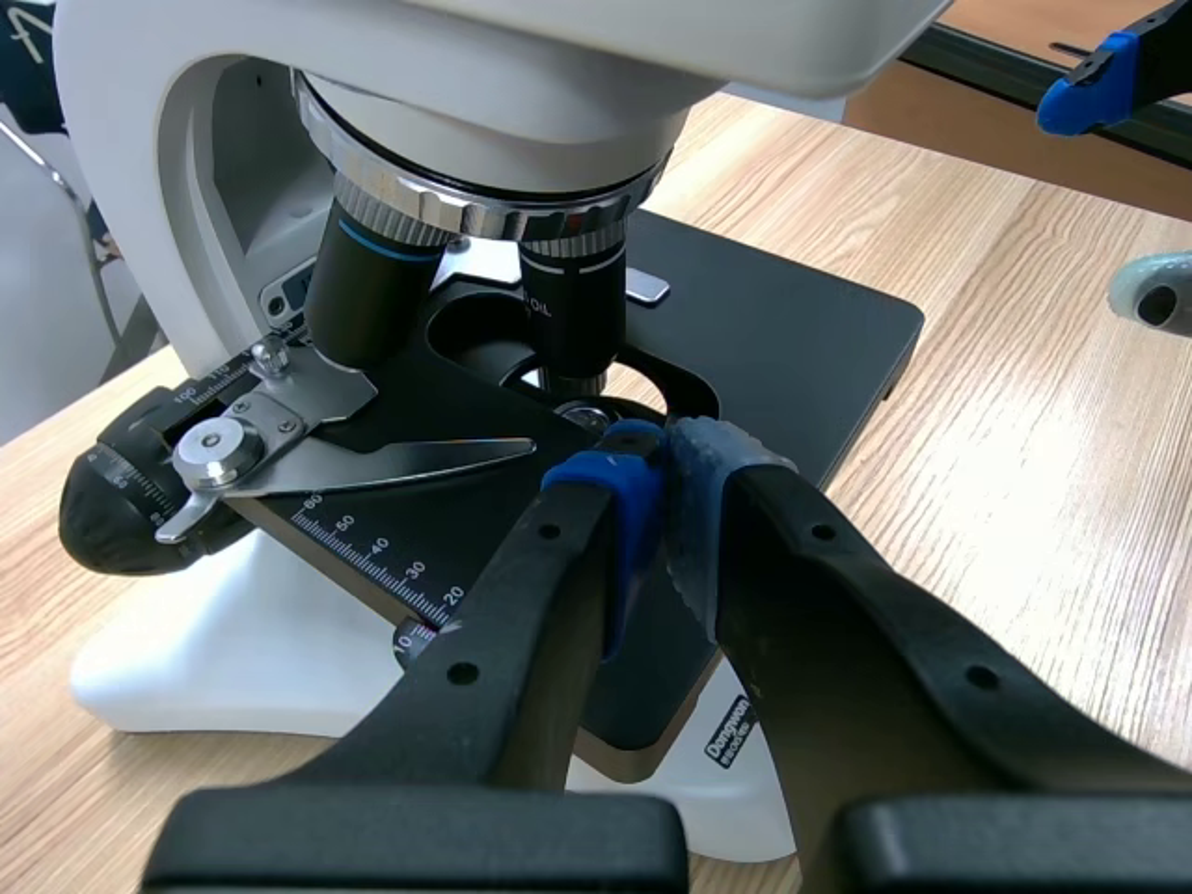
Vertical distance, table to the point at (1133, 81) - 0.195 m.
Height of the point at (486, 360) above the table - 0.175 m.
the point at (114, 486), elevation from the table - 0.143 m.
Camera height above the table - 0.303 m.
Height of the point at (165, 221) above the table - 0.214 m.
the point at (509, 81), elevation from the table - 0.264 m.
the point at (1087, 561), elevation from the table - 0.000 m.
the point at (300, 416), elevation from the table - 0.186 m.
